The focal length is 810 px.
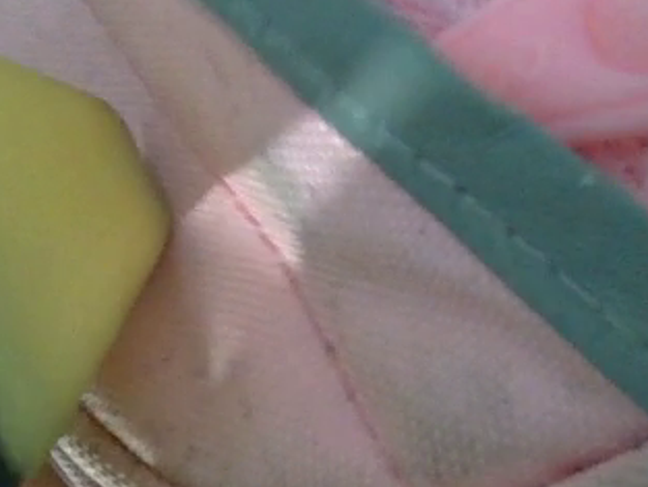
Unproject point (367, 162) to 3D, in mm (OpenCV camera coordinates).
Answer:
(3, -6, 66)

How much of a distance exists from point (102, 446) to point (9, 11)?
5.1cm

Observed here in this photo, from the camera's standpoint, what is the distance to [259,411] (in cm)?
7.6

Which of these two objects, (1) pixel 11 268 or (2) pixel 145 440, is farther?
(2) pixel 145 440

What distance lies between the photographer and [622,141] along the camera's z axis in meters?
0.071

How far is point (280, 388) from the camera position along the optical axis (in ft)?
0.248

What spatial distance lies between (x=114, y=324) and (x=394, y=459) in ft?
0.083

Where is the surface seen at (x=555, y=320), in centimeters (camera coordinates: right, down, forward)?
(1.7, 0.6, 6.3)

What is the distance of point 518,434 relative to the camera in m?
0.063

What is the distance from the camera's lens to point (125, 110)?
83 millimetres

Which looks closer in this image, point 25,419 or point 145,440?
point 25,419

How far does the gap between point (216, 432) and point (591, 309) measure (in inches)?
1.41

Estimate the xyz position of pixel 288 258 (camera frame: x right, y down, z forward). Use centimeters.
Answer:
(-0.3, 0.1, 7.4)

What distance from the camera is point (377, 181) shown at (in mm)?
66

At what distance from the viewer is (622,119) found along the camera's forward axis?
70mm

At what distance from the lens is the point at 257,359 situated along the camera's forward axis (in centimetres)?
7.6

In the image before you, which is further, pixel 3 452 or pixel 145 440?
pixel 145 440

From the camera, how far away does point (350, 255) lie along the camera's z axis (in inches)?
2.70

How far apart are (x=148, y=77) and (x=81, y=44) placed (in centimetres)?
1.1
